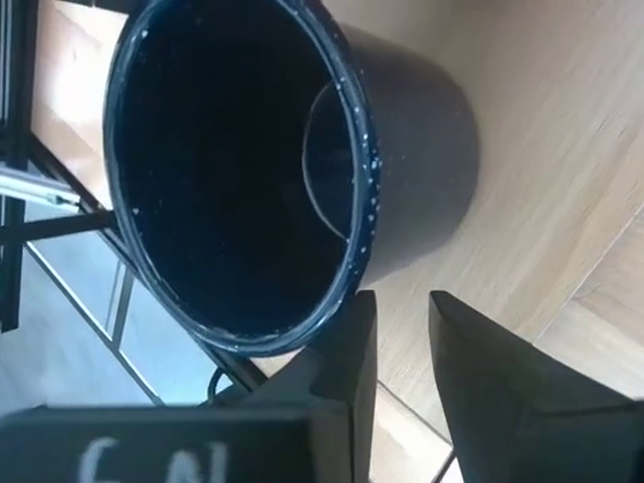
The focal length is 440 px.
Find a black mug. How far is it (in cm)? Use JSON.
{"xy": [293, 142], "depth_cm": 19.5}
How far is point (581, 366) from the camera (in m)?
0.205
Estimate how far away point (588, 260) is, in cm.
15.7
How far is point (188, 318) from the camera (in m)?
0.137
